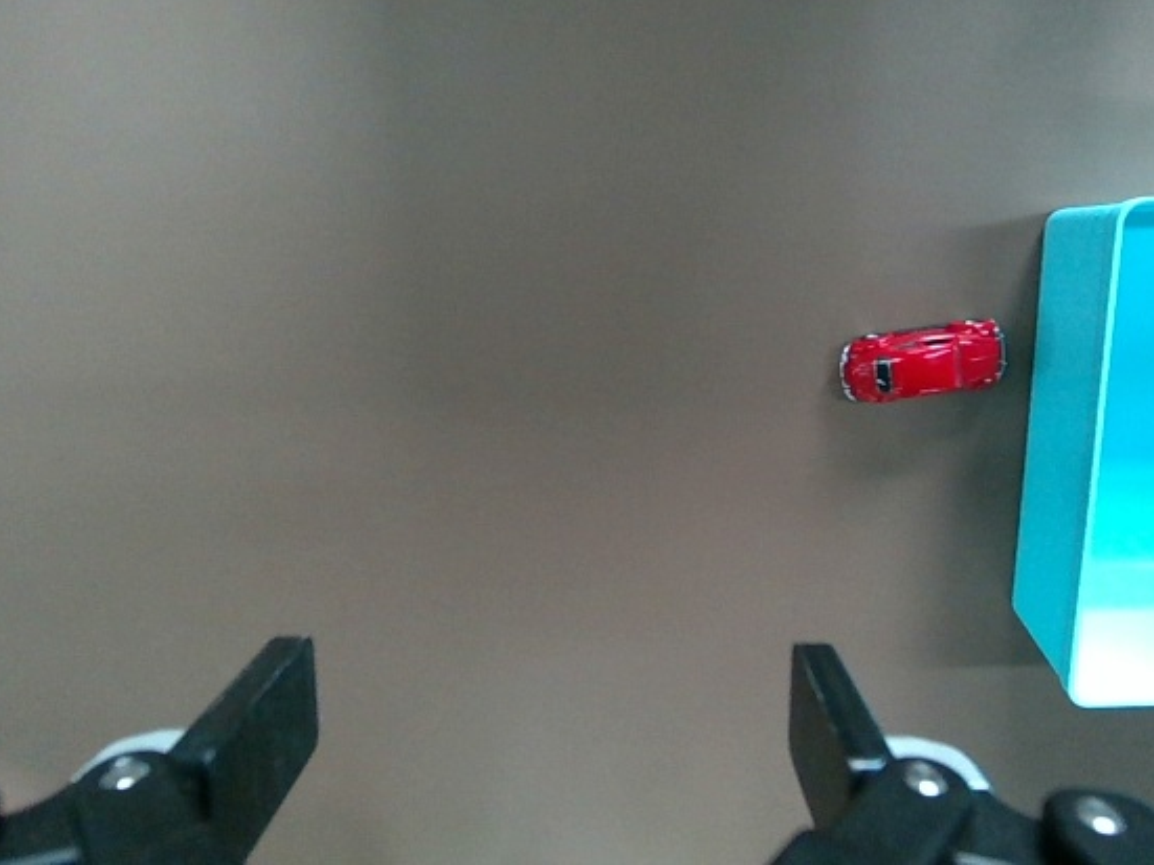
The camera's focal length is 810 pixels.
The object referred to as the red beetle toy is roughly 4 inches long.
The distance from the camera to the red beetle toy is 19 inches.
